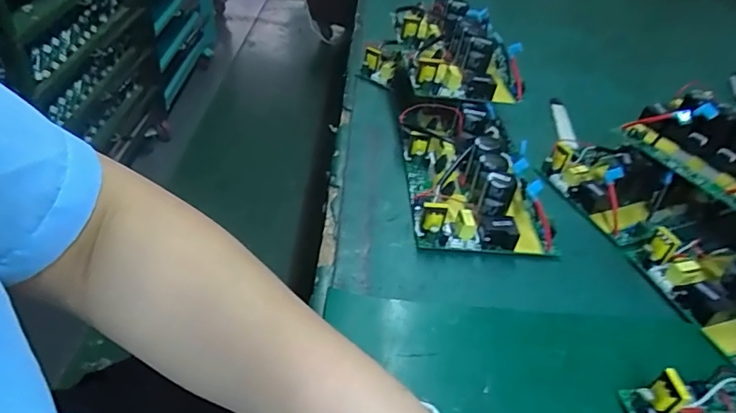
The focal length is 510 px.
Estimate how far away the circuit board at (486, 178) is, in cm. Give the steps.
Edge pixels: (401, 111), (552, 254)
True size: about 22.3 cm
Apparent size = sqrt((552 - 401)^2 + (254 - 111)^2) = 208 px
Depth = focal length * true size / apparent size = 510 * 22.3 / 208 = 54.7 cm
